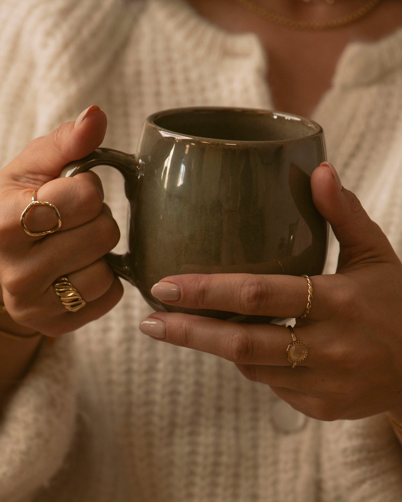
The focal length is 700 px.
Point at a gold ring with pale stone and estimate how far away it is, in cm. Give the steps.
Location: (296, 350)
Endpoints: (290, 326), (295, 366)
Apparent span = √((295 − 290)² + (366 − 326)²) = 40 px
Real span ≈ 1.9 cm
Depth = focal length × real span ÷ apparent span = 700 × 1.9 ÷ 40 = 33.2 cm
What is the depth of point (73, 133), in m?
0.320
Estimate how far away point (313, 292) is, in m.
0.321
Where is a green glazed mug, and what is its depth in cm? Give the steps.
Location: (218, 198)
Endpoints: (63, 175), (308, 185)
Apparent span = √((308 − 63)² + (185 − 175)²) = 245 px
Real span ≈ 10.9 cm
Depth = focal length × real span ÷ apparent span = 700 × 10.9 ÷ 245 = 31.1 cm
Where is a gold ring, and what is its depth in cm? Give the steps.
Location: (40, 204)
Endpoints: (32, 192), (49, 233)
Apparent span = √((49 − 32)² + (233 − 192)²) = 44 px
Real span ≈ 2.0 cm
Depth = focal length × real span ÷ apparent span = 700 × 2.0 ÷ 44 = 31.8 cm
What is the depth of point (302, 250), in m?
0.321
